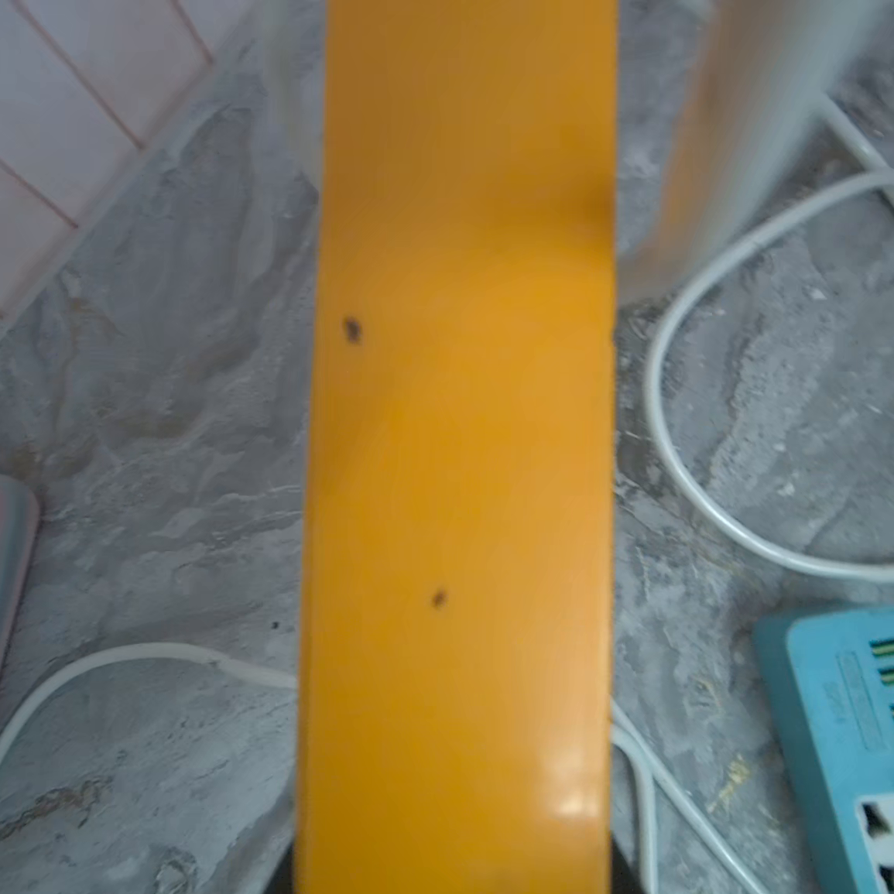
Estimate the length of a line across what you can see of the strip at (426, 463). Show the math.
Real size ≈ 3.3 cm
Edges: (309, 462), (612, 466)
Size in pixels = √((612 - 309)² + (466 - 462)²) = 303 px
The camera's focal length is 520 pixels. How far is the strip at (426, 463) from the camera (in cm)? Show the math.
Depth = focal length · real size / size in pixels = 520 · 3.3 / 303 = 5.7 cm
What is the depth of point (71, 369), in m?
0.310
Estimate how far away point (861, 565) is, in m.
0.230
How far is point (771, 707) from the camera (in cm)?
22.3
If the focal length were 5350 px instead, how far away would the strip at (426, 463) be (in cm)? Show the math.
Depth = focal length · real size / size in pixels = 5350 · 3.3 / 303 = 58.3 cm
